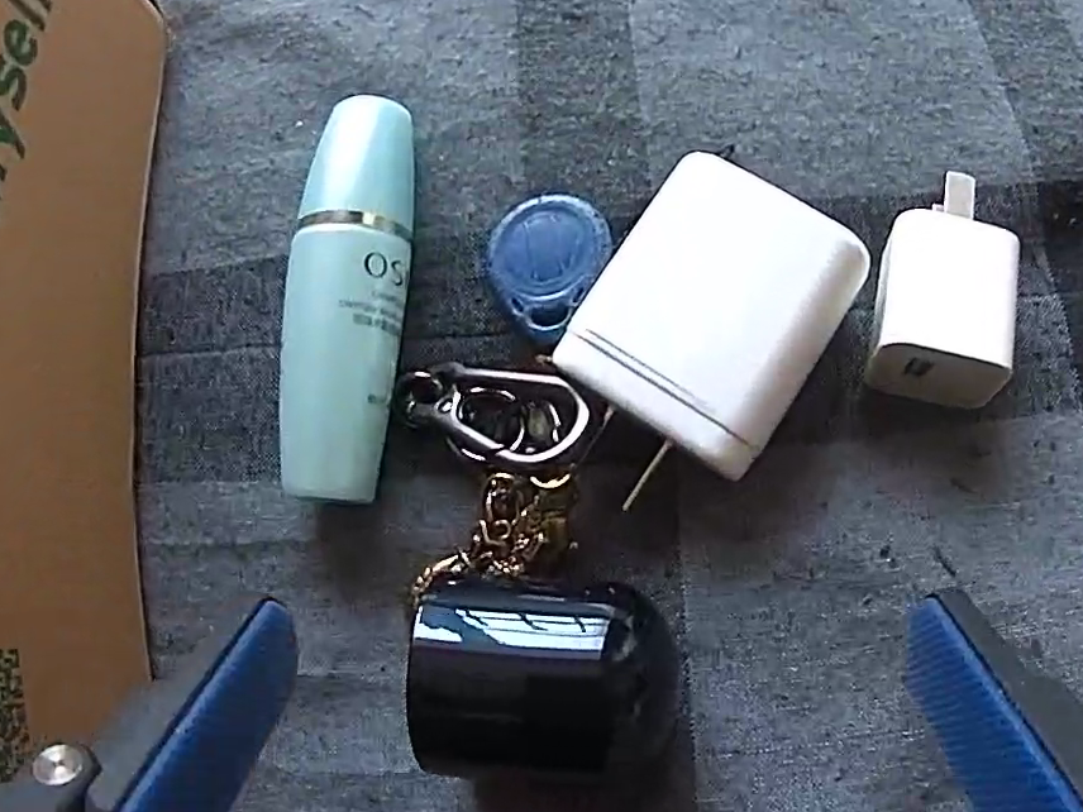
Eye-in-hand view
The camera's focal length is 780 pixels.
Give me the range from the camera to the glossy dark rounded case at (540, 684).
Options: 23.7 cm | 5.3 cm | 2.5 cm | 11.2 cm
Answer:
11.2 cm
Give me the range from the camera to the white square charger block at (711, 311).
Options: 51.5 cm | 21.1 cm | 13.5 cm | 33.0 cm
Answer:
13.5 cm
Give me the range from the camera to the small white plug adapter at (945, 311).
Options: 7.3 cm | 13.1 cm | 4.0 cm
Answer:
13.1 cm
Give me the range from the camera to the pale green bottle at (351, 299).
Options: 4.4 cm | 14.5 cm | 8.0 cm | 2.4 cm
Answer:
14.5 cm
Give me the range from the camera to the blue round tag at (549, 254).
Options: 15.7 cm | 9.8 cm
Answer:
15.7 cm
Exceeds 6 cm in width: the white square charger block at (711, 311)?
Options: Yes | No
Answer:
No
